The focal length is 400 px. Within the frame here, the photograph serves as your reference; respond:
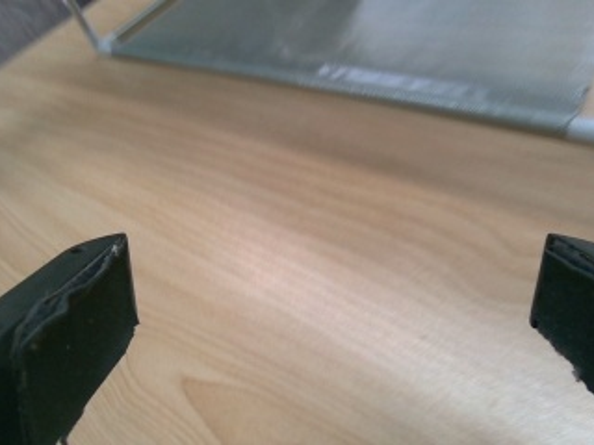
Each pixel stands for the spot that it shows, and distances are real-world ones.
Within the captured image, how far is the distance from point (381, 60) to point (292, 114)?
0.077 meters

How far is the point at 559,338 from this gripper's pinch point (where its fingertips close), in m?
0.057

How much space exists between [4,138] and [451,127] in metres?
0.397

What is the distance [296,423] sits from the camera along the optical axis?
0.161 m

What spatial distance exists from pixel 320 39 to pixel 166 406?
11.30 inches

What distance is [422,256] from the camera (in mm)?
190

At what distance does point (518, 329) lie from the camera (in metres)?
0.160

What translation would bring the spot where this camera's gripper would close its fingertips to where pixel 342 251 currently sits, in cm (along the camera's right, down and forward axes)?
(1.4, 0.8, 9.2)

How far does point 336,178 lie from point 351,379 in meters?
0.113

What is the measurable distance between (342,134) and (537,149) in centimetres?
10.9

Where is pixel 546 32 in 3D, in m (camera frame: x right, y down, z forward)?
(0.163, -0.124, 0.261)

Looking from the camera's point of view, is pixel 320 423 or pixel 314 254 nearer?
pixel 320 423

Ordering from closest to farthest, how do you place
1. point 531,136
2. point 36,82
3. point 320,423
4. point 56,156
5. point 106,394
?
point 320,423 → point 106,394 → point 531,136 → point 56,156 → point 36,82

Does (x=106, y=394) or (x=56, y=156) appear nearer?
(x=106, y=394)

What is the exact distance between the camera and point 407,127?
9.64 inches

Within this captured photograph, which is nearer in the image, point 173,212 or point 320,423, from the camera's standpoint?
point 320,423

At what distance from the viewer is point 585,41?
246mm

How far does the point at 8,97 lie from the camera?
0.437 meters

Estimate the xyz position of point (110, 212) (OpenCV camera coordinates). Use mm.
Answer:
(-126, -7, 271)

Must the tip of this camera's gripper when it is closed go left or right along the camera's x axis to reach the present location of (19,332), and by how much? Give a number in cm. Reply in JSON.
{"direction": "left", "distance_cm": 4.7}

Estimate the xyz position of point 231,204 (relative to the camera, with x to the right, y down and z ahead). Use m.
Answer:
(-0.040, -0.011, 0.245)

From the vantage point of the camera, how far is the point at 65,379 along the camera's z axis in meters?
0.062

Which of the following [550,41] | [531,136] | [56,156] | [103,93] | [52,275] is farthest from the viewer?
[103,93]

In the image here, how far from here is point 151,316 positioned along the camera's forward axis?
21.1 cm

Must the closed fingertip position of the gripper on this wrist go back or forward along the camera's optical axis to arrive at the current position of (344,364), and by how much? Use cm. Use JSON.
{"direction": "forward", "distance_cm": 5.7}

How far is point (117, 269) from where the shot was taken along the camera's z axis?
8.1 centimetres

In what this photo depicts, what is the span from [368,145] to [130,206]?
6.31 inches
